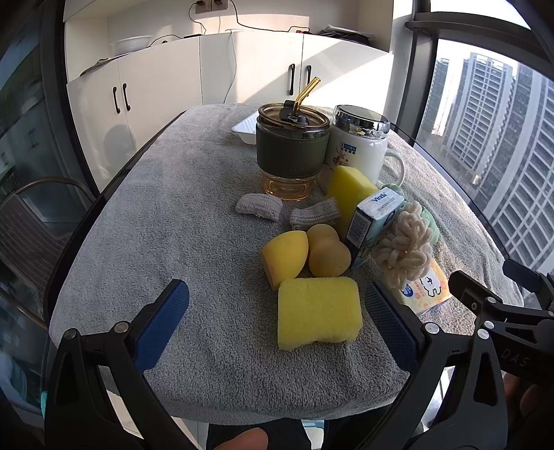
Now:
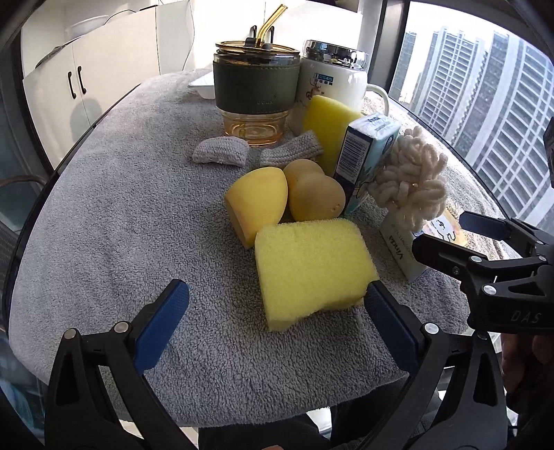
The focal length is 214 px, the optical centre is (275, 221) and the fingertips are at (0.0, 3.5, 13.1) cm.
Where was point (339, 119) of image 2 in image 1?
[355, 192]
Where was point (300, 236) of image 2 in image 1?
[310, 288]
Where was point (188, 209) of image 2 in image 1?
[231, 254]
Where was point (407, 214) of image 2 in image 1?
[395, 275]
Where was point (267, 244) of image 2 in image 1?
[286, 292]
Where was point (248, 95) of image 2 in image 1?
[283, 163]
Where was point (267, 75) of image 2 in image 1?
[300, 148]
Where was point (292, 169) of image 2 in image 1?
[314, 233]
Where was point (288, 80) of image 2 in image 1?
[318, 150]
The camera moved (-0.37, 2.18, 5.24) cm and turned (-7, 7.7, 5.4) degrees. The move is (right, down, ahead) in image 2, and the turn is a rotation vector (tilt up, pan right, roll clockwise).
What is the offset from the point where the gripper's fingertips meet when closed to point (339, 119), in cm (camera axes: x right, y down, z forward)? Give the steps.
Match in image 1: (355, 192)
Lens distortion: too large to triangulate
Depth by eye ≈ 15.3 cm
Right of the camera ≈ 5.2 cm
Down from the camera ≈ -8.2 cm
From the fingertips = (right, down, depth) - fingertips = (5.2, -8.2, 15.3) - (0.0, 3.5, 13.1) = (5.2, -11.7, 2.2) cm
If I closed now, would that point be between the fingertips? no
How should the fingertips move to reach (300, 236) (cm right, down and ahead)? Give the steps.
Match in image 1: (310, 288)
Lens distortion: too large to triangulate
Depth by eye ≈ 12.0 cm
Right of the camera = (x - centre x) · depth / focal length = (300 - 275) · 12.0 / 214 = 1.4 cm
Down from the camera = (y - centre y) · depth / focal length = (236 - 221) · 12.0 / 214 = 0.8 cm
From the fingertips = (right, down, depth) - fingertips = (1.4, 0.8, 12.0) - (0.0, 3.5, 13.1) = (1.4, -2.7, -1.1) cm
If I closed now, would that point be between the fingertips? no
